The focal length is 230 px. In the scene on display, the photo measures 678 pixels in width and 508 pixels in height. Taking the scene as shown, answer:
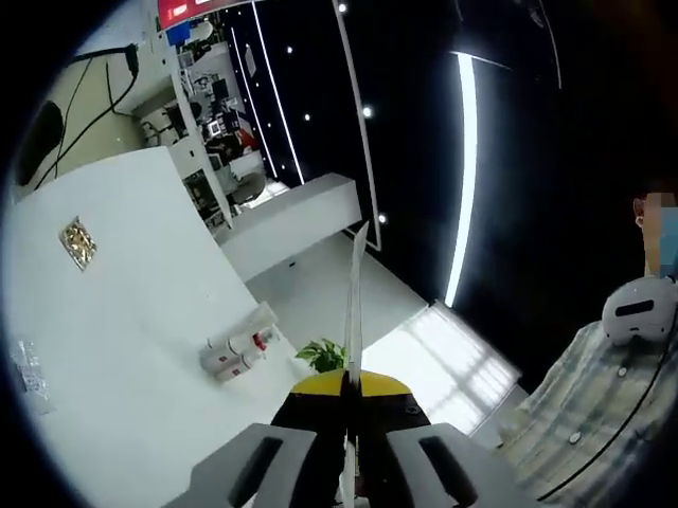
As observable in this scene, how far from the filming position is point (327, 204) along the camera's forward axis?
304.4 centimetres

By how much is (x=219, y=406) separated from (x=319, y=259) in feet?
12.032

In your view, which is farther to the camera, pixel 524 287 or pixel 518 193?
pixel 524 287

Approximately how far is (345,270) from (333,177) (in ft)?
5.012

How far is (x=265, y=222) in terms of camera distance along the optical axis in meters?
2.686

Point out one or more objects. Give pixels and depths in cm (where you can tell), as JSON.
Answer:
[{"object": "white table", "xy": [117, 318]}, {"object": "green plant", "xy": [322, 355], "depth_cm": 122.8}, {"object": "checked shirt", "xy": [604, 402]}, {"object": "clear packet", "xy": [27, 365]}]

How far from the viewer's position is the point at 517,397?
1.862 metres

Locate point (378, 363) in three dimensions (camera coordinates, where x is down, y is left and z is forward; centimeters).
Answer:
(118.1, -36.8, 258.6)

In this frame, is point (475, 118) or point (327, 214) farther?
point (327, 214)

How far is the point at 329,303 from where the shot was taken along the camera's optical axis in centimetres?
327.1

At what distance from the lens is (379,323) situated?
2965 mm

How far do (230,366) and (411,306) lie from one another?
2.972 m

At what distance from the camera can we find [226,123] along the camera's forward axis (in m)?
3.445

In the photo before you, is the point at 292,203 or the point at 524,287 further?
the point at 292,203

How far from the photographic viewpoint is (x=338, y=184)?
10.059 ft

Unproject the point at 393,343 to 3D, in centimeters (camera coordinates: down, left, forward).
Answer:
(97.3, -57.6, 275.0)

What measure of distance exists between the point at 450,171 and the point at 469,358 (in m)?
2.279

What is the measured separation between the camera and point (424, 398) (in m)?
2.175
